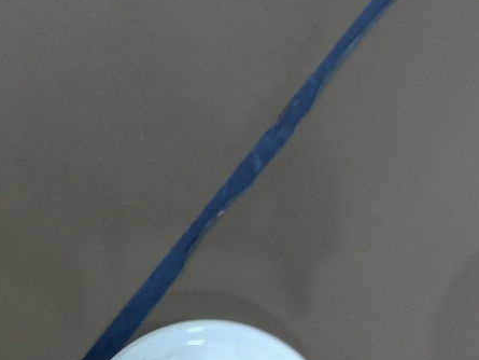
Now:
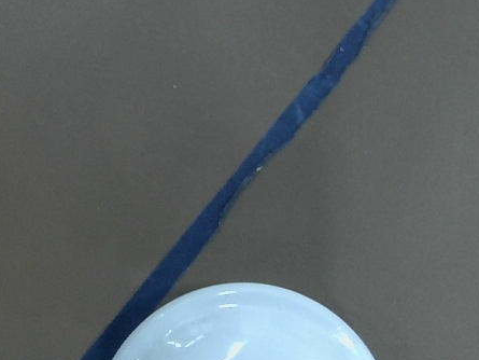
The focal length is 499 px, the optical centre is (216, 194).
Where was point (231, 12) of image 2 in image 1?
[195, 70]
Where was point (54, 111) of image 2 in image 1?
[32, 161]
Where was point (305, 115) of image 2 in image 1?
[262, 164]
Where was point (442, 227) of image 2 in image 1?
[389, 265]
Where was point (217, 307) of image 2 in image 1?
[182, 342]
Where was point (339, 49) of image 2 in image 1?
[293, 102]
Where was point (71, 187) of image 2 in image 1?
[48, 231]
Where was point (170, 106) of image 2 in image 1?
[139, 155]
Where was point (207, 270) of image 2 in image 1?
[173, 306]
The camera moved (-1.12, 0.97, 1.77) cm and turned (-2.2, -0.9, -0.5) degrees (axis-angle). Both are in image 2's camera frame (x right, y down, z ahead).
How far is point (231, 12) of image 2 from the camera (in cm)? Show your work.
Match in image 1: (195, 70)
Lens distortion: small
With the camera's turn undone = (195, 70) rotated by (2.2, 0.9, 0.5) degrees = (204, 49)
Shift in y = 49 - 12 = 37 px
Pixels from centre = 49 - 194 = -145 px
Depth = (focal length · move down - pixels from centre · move ahead) / shift = (499 · 0.97 - (-145) · 1.77) / 37 = (484.03 - (-256.65)) / 37 = 740.68 / 37 = 20.0 cm
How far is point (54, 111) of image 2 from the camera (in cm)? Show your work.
Match in image 1: (32, 161)
Lens distortion: small
With the camera's turn undone = (32, 161) rotated by (2.2, 0.9, 0.5) degrees = (41, 140)
Shift in y = 140 - 111 = 29 px
Pixels from centre = 140 - 194 = -54 px
Depth = (focal length · move down - pixels from centre · move ahead) / shift = (499 · 0.97 - (-54) · 1.77) / 29 = (484.03 - (-95.58)) / 29 = 579.61 / 29 = 20.0 cm
